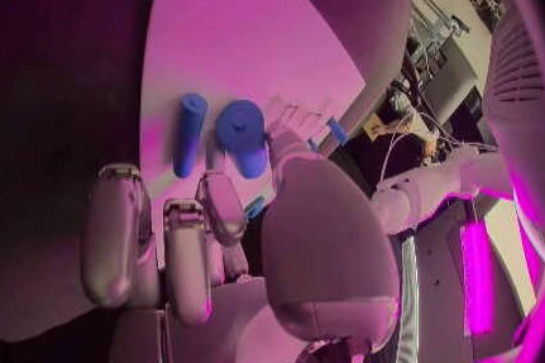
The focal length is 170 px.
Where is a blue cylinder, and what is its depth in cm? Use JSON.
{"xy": [194, 106], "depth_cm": 8.1}
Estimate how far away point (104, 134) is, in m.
0.069
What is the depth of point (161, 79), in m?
0.071
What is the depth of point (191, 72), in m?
0.079
